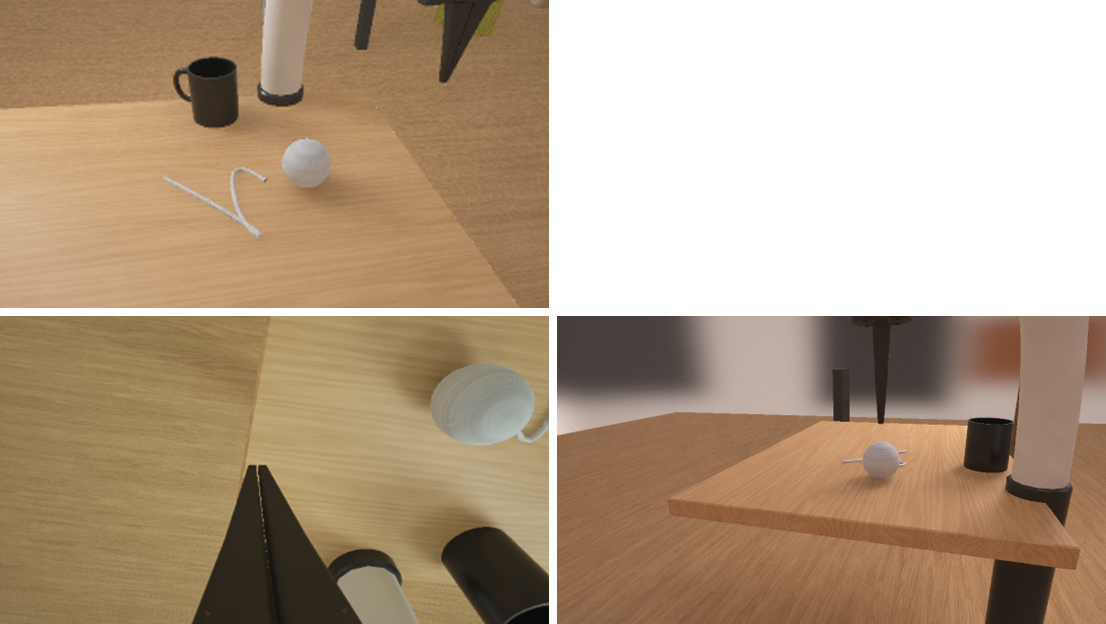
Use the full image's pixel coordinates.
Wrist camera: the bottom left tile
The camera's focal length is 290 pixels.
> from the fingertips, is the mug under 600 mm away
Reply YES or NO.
YES
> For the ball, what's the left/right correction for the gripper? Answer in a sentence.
The left/right displacement of the ball relative to the tool tip is 169 mm right.
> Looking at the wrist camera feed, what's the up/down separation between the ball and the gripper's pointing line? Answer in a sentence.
In gripper coordinates, the vertical delta from the gripper's pointing axis to the ball is 10 mm up.
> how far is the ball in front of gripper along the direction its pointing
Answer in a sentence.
Looking down the gripper's axis, the fingertips are behind the ball by 66 mm.
